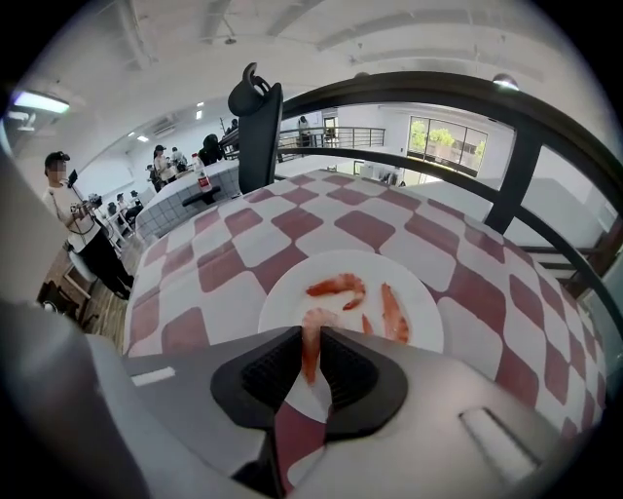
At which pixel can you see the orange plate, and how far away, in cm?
not in view
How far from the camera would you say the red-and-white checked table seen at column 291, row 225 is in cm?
22.9
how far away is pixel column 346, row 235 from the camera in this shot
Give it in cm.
19.8
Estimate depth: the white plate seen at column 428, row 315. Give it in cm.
9.9
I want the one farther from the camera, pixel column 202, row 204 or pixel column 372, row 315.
pixel column 202, row 204
